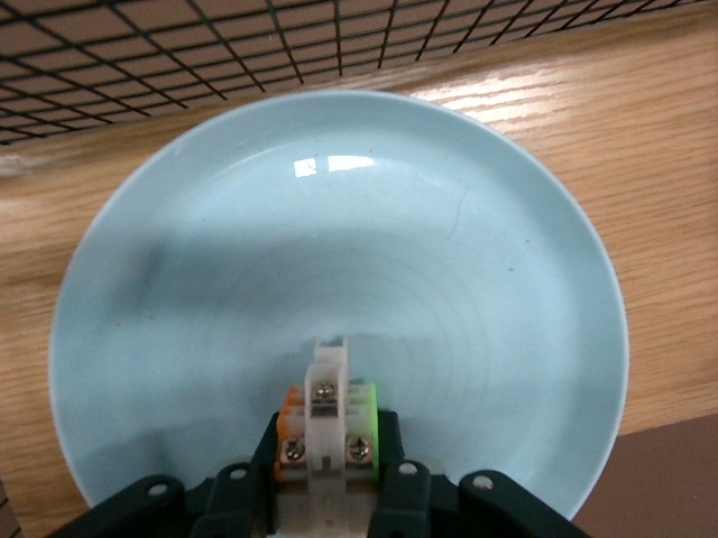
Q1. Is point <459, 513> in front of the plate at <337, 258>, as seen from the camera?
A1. yep

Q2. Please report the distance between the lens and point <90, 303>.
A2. 13.4 cm

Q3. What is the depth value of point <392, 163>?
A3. 14.2 cm

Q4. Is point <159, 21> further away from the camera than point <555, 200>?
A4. nope

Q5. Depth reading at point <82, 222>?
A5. 14.4 cm

